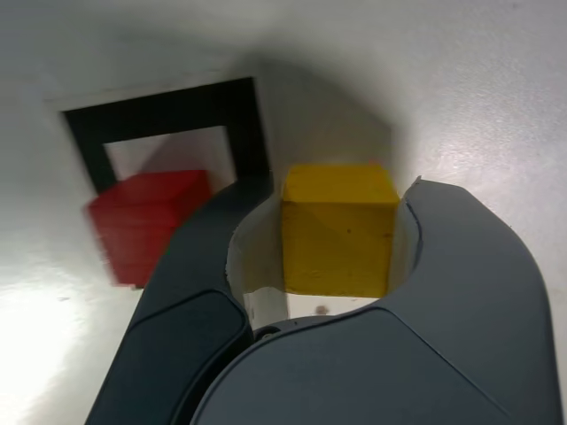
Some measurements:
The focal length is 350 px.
| the spot at (552, 42) z distance from camera | 5 inches |
| larger camera distance the spot at (83, 150) or the spot at (487, 294) | the spot at (83, 150) |
| the spot at (383, 104) camera distance | 6 inches |
